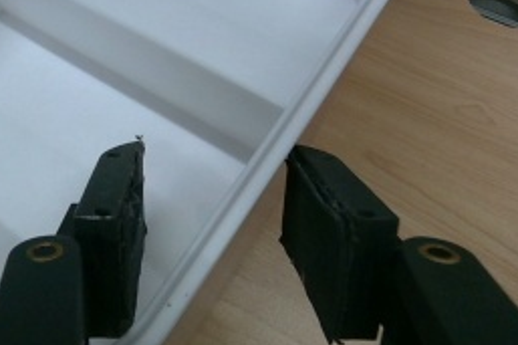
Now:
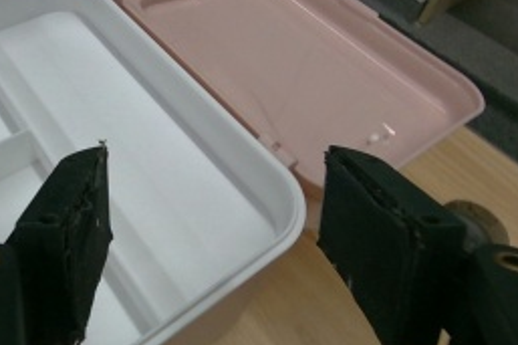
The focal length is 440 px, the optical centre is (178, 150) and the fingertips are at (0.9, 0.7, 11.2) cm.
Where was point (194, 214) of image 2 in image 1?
[244, 11]
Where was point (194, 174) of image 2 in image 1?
out of view
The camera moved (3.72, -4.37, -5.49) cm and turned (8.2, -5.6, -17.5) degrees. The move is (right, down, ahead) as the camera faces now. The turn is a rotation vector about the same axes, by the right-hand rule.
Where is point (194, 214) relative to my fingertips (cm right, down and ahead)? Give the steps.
Same point in image 1: (244, 11)
Lens distortion: small
Corrected for the turn = (244, 11) rotated by (-8.2, 5.6, 17.5) degrees = (315, 107)
Parallax in x = 315 − 194 = 121 px
Pixels from centre = 315 − 178 = 137 px
Depth = (focal length × move right − pixels from centre × move ahead) / parallax = (440 × 3.72 − 137 × (-5.49)) / 121 = (1636.8 − (-752.13)) / 121 = 2388.93 / 121 = 19.7 cm
Right of the camera = (x − centre x) × depth / focal length = (194 − 178) × 19.7 / 440 = 0.7 cm
Down from the camera = (y − centre y) × depth / focal length = (214 − 150) × 19.7 / 440 = 2.9 cm
From the fingertips = (right, down, depth) − fingertips = (0.7, 2.9, 19.7) − (0.9, 0.7, 11.2) = (-0.2, 2.2, 8.5) cm
Would closing now pinch that exact spot? no
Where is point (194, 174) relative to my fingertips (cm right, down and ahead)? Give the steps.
Same point in image 1: out of view, so can't triangulate
Depth ≈ 21.1 cm
Right of the camera = (x − centre x) × depth / focal length = (194 − 178) × 21.1 / 440 = 0.8 cm
Down from the camera = (y − centre y) × depth / focal length = (174 − 150) × 21.1 / 440 = 1.2 cm
From the fingertips = (right, down, depth) − fingertips = (0.8, 1.2, 21.1) − (0.9, 0.7, 11.2) = (-0.1, 0.5, 9.9) cm
Would closing now pinch that exact spot? no
